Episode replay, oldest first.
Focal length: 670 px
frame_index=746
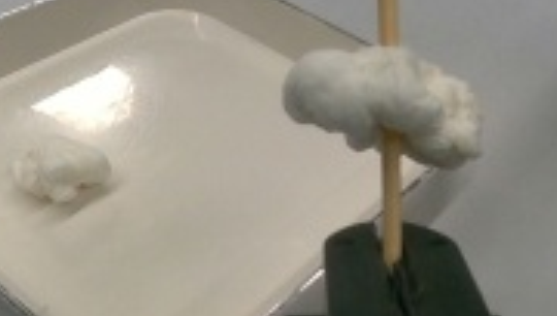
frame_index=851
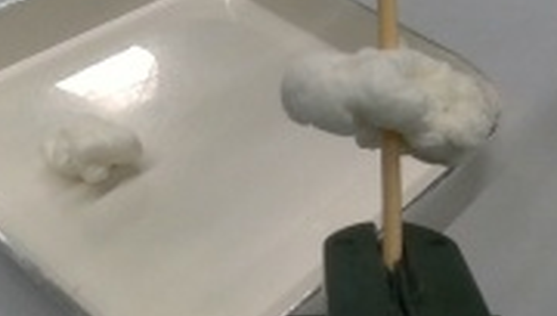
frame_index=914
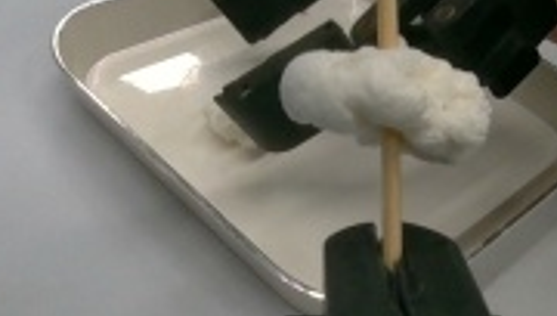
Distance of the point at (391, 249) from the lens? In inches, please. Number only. 3.8
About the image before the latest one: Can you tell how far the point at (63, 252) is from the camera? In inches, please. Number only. 7.2
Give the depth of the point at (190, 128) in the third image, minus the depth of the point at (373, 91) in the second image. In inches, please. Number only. 5.1
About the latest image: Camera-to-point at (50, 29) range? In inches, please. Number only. 10.0
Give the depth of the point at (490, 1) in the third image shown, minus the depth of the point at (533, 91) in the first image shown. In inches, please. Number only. -4.3
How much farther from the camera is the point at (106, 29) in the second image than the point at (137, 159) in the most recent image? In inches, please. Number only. 2.3
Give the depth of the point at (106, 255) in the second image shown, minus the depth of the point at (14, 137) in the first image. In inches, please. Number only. -1.6
